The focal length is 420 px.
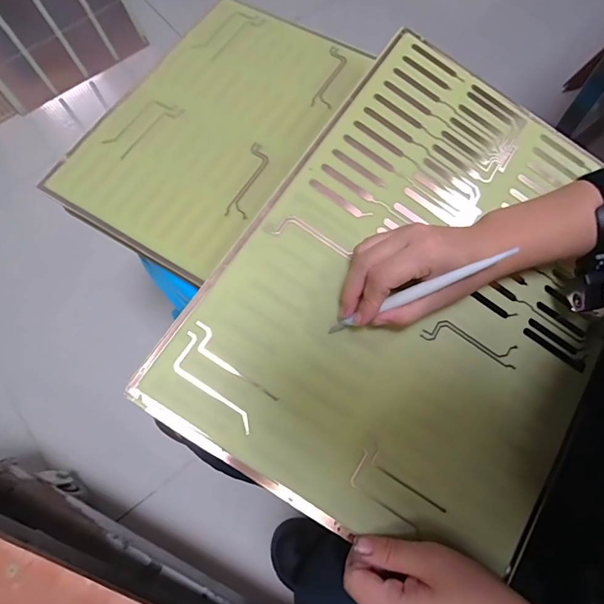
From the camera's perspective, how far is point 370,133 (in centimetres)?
38.5

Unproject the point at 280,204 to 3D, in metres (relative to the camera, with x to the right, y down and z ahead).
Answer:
(-0.017, -0.083, 0.355)

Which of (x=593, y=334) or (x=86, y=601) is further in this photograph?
(x=86, y=601)

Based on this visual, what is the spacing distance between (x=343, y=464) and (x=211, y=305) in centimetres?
16.0

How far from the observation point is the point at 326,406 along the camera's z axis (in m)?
0.329

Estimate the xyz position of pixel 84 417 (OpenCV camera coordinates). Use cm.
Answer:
(-50.0, 26.6, 98.2)

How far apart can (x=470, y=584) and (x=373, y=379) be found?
15.3 cm

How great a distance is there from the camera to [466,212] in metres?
0.382

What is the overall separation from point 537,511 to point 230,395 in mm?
277

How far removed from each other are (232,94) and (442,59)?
0.221 meters

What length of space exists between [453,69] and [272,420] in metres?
0.378

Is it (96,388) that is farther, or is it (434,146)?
(96,388)

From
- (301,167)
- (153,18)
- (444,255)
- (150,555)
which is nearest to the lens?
(444,255)

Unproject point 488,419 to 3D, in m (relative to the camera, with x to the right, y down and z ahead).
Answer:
(0.158, 0.099, 0.346)

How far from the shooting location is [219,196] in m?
0.419

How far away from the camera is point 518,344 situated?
365mm

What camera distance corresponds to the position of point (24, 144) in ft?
3.508

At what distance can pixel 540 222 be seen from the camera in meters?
0.320

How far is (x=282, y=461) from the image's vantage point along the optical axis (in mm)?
314

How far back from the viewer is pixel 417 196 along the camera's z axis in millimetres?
379

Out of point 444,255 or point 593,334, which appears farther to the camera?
point 593,334

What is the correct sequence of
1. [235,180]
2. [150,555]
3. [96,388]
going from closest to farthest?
[235,180] → [150,555] → [96,388]

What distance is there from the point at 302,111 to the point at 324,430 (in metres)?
0.332
